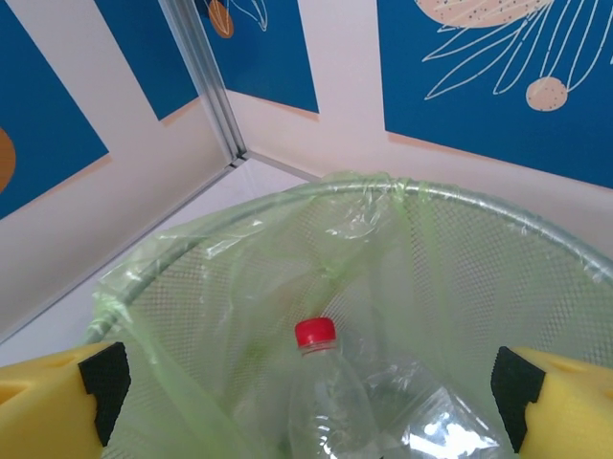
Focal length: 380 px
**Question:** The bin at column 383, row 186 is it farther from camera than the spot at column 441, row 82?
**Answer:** No.

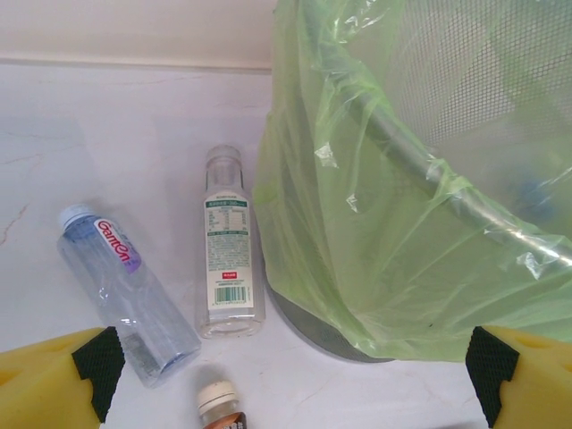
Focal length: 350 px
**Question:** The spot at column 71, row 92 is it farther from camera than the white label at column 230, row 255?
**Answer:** Yes.

